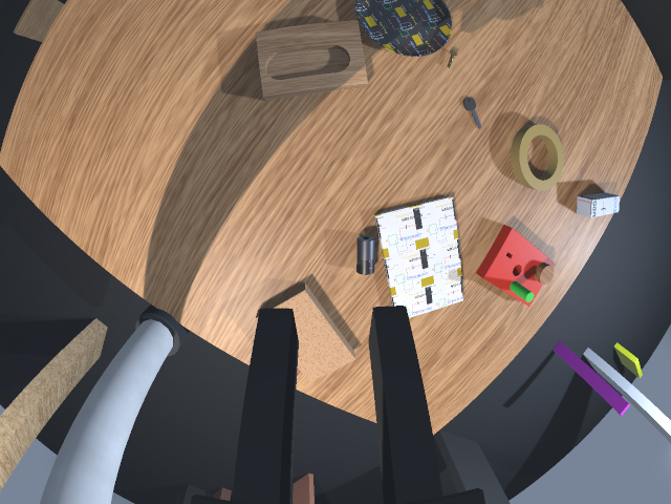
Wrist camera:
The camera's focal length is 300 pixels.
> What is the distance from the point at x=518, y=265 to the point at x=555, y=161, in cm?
19.6 centimetres
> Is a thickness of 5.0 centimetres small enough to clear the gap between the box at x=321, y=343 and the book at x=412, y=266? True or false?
True
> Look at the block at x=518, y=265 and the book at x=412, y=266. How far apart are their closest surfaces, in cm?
3.3 centimetres
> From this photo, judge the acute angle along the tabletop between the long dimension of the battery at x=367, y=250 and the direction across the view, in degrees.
89 deg
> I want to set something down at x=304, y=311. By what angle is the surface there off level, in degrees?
0 deg
